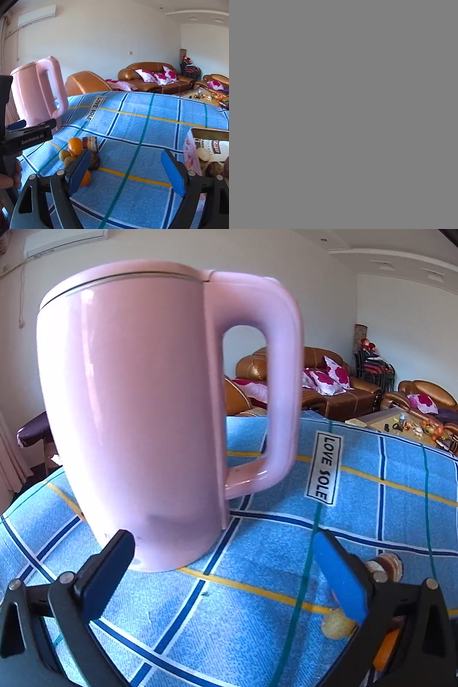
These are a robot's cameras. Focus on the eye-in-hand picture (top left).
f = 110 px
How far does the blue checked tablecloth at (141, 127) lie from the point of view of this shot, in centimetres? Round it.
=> 25
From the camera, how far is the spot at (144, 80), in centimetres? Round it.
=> 203
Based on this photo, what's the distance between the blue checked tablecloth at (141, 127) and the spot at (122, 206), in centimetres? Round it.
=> 18
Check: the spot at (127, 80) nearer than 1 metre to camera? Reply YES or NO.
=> NO
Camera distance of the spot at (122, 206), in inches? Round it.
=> 4
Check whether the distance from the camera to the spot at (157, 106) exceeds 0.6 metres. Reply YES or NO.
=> NO
